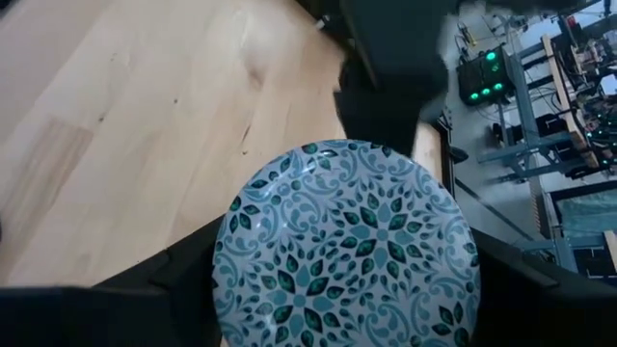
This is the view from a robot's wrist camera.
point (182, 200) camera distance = 312 mm.
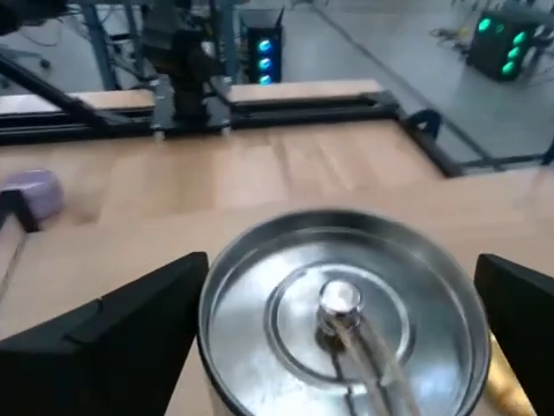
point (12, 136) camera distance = 594 mm.
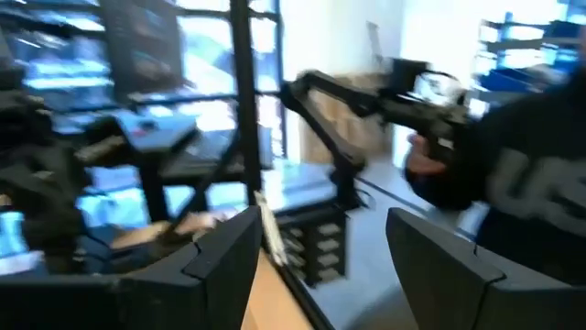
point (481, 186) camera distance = 537 mm.
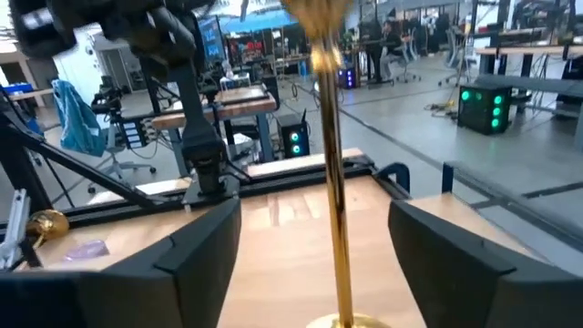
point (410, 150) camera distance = 2997 mm.
